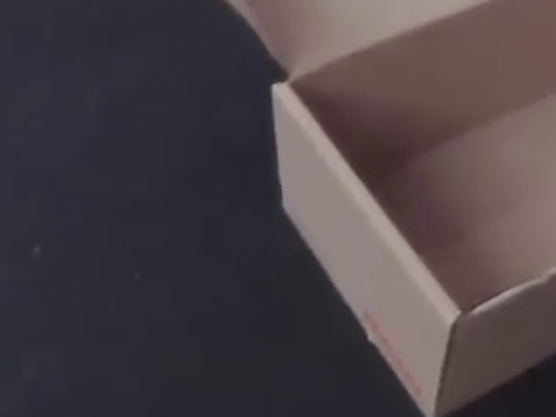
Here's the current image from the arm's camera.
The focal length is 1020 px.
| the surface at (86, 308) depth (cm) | 44.6 |
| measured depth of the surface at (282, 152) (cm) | 43.1 |
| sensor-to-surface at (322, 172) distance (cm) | 39.4 |
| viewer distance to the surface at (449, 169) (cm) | 47.9 |
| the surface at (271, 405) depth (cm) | 41.5 |
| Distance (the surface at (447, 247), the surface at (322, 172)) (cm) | 9.0 |
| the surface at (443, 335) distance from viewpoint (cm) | 34.5 |
